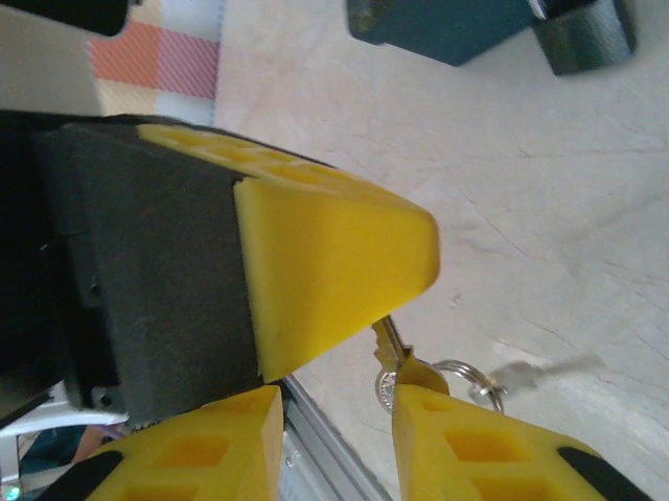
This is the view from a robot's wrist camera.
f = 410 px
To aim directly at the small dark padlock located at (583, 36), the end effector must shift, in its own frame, up.
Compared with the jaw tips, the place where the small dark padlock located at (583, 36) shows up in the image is higher.
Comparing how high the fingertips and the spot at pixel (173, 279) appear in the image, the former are lower.
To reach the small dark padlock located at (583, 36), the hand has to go right.
